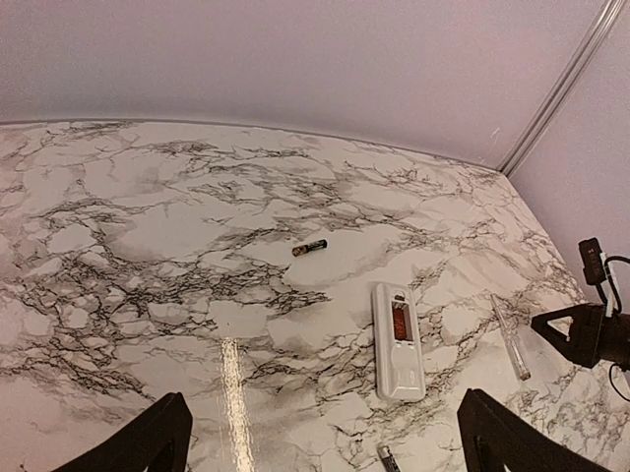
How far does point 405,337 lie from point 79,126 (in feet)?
1.794

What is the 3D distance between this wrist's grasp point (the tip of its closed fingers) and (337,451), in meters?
0.198

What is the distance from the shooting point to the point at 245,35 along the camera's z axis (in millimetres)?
424

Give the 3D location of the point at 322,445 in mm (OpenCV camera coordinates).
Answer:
(1, 172, 246)

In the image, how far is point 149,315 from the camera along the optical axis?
0.900ft

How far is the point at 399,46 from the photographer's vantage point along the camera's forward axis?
48.7 cm

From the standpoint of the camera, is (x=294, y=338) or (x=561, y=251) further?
(x=561, y=251)

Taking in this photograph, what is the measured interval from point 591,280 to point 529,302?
168 mm

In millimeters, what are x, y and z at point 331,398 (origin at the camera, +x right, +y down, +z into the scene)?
(9, 140, 277)

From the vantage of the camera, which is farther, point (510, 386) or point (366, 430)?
point (510, 386)

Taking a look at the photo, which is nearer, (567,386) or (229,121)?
(567,386)

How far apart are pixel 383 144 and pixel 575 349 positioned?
508 mm

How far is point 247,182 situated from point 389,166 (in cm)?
26.1

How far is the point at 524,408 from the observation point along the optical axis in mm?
321

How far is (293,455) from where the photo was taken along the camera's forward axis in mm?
234

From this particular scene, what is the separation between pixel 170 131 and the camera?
0.454m

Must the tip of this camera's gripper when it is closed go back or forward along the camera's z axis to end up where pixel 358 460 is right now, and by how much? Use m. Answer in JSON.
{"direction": "forward", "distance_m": 0.152}

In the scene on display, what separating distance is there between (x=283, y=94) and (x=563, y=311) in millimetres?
523

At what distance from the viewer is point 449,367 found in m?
0.334

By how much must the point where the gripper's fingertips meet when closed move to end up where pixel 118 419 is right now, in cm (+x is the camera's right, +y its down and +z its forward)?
(-16.3, 8.8, 11.3)

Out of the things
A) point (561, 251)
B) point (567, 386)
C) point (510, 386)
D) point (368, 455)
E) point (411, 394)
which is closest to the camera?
point (368, 455)

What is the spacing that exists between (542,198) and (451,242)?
1.344ft

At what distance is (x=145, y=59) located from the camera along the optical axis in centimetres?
40.6

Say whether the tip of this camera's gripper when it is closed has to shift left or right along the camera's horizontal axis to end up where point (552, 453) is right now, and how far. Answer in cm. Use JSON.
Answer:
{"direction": "right", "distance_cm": 5.0}

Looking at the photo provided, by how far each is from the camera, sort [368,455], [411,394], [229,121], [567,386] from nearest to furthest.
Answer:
[368,455] → [411,394] → [567,386] → [229,121]

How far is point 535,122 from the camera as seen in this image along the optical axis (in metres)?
0.656

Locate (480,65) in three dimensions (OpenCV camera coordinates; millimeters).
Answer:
(312, -347, 534)
